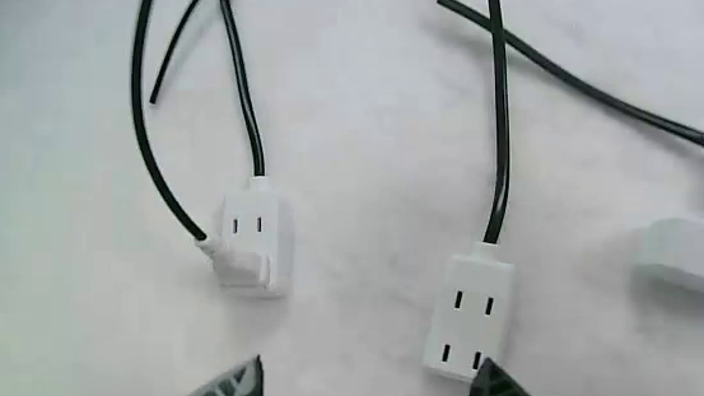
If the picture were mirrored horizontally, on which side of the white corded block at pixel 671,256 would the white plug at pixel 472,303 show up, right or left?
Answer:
right
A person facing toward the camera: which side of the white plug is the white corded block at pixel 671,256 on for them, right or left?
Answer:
left
